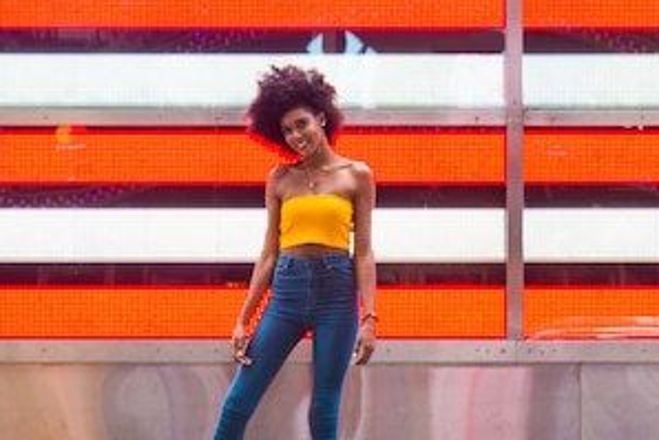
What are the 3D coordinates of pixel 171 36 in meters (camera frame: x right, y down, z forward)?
(-0.85, -0.99, 8.66)

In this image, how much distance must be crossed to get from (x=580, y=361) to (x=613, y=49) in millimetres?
1679

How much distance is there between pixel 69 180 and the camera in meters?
8.64

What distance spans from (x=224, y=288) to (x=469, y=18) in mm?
1961

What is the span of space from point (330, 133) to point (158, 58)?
1.50 metres

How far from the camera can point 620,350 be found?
860 centimetres

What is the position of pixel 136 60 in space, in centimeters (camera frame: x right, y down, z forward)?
(-104, -86, 865)

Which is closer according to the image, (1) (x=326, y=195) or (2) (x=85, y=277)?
(1) (x=326, y=195)

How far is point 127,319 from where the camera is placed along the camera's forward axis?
8644 mm

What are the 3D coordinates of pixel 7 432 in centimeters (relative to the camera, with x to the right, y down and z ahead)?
(-170, 112, 858)

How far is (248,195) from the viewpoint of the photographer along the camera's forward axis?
8.68 meters

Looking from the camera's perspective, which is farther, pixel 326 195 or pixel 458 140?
pixel 458 140

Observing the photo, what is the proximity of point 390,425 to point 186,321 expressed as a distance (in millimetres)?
1214

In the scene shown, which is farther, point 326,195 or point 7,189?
point 7,189

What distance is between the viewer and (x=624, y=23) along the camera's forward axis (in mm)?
8657

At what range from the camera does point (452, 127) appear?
8.64m

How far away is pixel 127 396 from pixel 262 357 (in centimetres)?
158

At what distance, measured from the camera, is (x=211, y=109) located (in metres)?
8.65

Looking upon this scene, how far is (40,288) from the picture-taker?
864cm

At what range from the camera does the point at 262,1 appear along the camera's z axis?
8.67 m

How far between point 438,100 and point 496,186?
556 millimetres
